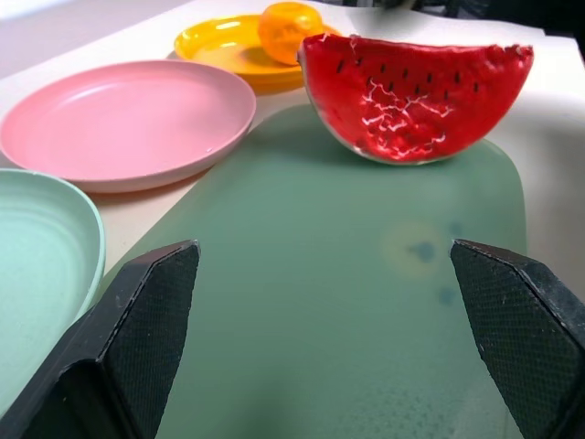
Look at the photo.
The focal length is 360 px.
what length is the slice located at (403, 104)
A rough figure will do. Reply in plain English.
Best guess, 138 mm.
Can you tell how far the slice located at (403, 104) is from the camera? A rough figure will do. Reply in plain English.
Estimated at 254 mm.
Ignore everything else; how wide is the slice located at (403, 104)? A rough figure will do. Reply in plain English.
roughly 80 mm
